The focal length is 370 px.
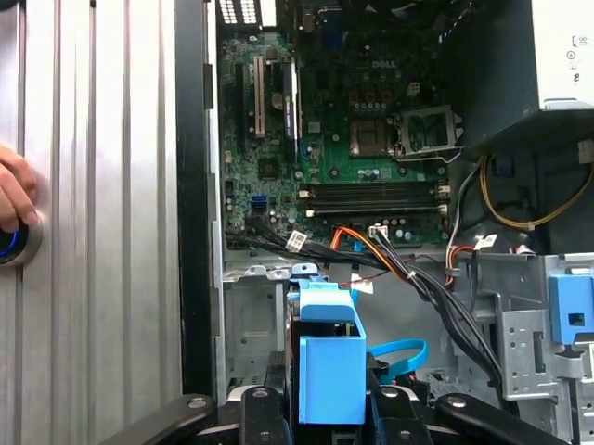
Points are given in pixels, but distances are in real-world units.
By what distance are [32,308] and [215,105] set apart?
1.098 feet

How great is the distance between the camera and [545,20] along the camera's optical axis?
0.272m

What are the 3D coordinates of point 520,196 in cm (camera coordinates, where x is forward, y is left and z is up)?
(41.9, -25.8, 3.5)

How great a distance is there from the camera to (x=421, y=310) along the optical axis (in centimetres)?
42.0

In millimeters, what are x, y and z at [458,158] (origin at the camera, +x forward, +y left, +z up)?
(414, -184, 77)

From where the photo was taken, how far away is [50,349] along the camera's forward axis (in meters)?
0.406

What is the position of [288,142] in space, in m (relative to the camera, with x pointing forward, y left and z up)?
(0.338, 0.006, 0.078)

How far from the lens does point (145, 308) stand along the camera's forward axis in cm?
41.1

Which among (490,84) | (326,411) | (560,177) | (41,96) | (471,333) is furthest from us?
(41,96)

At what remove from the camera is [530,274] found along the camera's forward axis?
276 millimetres

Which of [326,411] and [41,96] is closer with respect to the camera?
[326,411]

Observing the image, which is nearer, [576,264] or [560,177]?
[576,264]

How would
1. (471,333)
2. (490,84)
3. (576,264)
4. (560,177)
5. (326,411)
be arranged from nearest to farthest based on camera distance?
(326,411)
(576,264)
(471,333)
(490,84)
(560,177)

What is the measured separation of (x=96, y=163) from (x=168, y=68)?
0.139 meters

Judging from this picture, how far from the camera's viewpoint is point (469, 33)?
14.36 inches

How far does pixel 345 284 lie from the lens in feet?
1.151

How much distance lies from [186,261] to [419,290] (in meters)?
0.218

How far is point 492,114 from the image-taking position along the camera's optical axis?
331 mm

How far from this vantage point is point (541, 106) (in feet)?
0.880

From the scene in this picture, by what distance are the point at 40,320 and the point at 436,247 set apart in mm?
452

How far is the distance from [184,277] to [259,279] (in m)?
0.052
